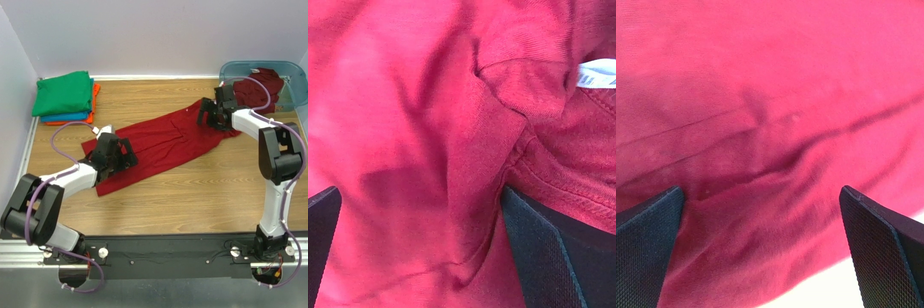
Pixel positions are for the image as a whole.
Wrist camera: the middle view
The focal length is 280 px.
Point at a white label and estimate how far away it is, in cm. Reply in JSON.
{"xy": [605, 72], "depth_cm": 12.0}
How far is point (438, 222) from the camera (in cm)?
16.6
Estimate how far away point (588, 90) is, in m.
0.13
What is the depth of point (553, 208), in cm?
13.9
